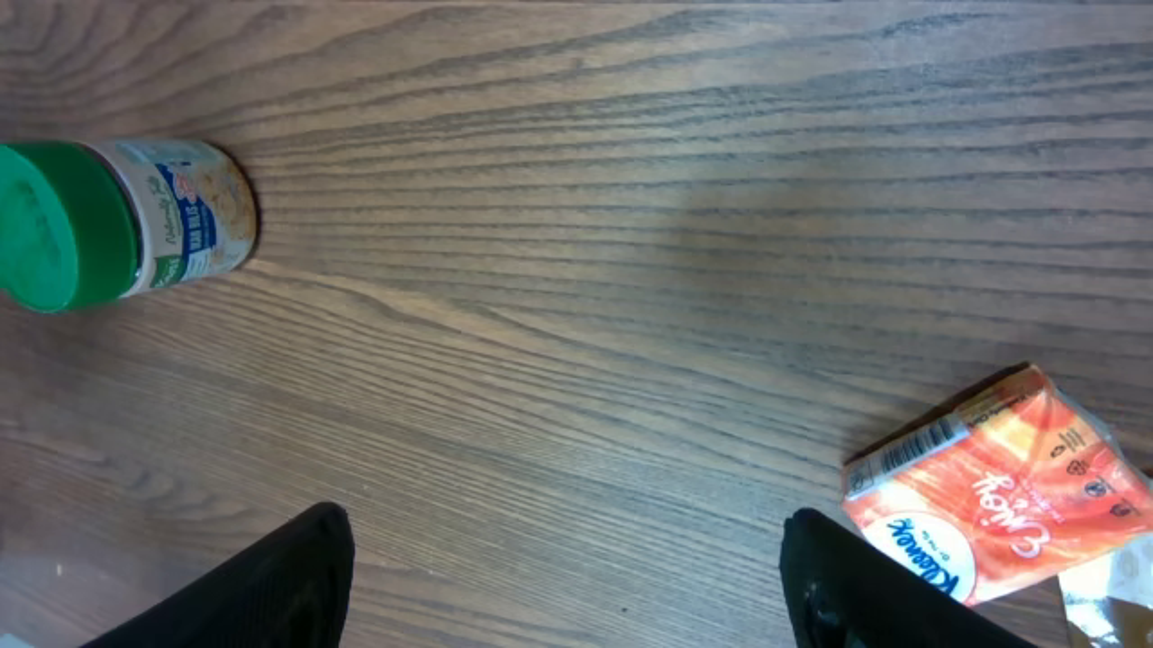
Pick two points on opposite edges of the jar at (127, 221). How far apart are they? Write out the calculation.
Physical size ≈ 6.3 cm
Opposite edges: (126, 140), (129, 295)
Size in the image = √((129 - 126)² + (295 - 140)²) = 155 px
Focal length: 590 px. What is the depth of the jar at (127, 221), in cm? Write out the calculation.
Depth = focal length · physical size / size in the image = 590 · 6.3 / 155 = 24.0 cm
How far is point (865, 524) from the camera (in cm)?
20.0
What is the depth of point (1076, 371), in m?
0.186
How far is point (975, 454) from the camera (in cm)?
18.2
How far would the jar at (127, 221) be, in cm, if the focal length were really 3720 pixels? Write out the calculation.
Depth = focal length · physical size / size in the image = 3720 · 6.3 / 155 = 151.2 cm
